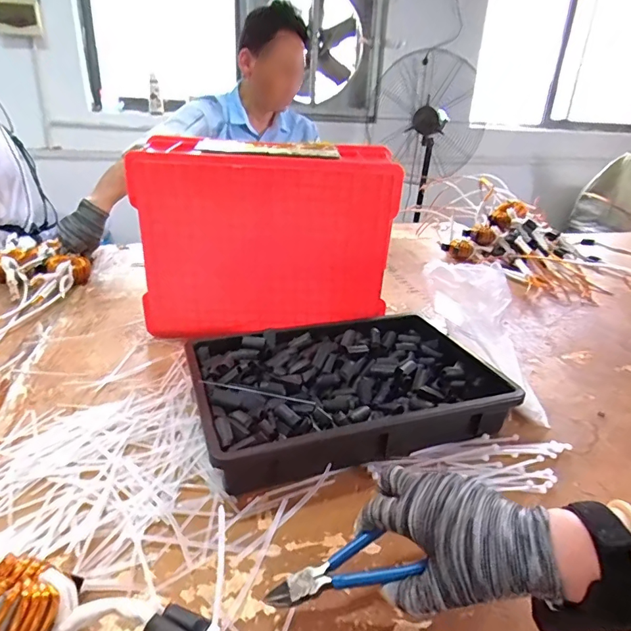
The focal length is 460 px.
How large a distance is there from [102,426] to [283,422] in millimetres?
219

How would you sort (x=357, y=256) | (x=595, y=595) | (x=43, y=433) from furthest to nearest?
1. (x=357, y=256)
2. (x=43, y=433)
3. (x=595, y=595)

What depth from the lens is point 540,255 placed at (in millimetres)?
1062

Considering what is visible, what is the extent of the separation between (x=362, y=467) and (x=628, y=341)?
595 millimetres

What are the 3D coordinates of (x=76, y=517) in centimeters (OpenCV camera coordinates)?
(-22.0, 18.6, 41.9)

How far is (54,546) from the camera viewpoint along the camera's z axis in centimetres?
39.2

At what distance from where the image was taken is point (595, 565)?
11.16 inches

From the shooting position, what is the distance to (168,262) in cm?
69.2

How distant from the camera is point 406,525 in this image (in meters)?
0.331

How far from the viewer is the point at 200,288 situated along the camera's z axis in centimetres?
71.7

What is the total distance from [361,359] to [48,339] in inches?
19.47

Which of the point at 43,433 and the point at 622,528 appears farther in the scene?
the point at 43,433

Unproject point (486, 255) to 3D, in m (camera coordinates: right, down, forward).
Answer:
(0.435, -0.153, 1.161)

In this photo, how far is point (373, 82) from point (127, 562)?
9.061 feet

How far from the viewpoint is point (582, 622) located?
1.042ft

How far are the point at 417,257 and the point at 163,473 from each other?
0.926 m

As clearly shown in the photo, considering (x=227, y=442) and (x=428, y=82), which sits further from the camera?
(x=428, y=82)

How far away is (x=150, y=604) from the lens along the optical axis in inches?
11.17

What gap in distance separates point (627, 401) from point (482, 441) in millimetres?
258

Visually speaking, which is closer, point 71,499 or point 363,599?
point 363,599

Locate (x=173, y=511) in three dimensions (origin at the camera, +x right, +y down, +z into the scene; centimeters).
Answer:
(-13.5, 18.5, 43.1)

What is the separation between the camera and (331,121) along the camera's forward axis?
2717 millimetres

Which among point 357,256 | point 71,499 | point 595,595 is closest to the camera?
point 595,595
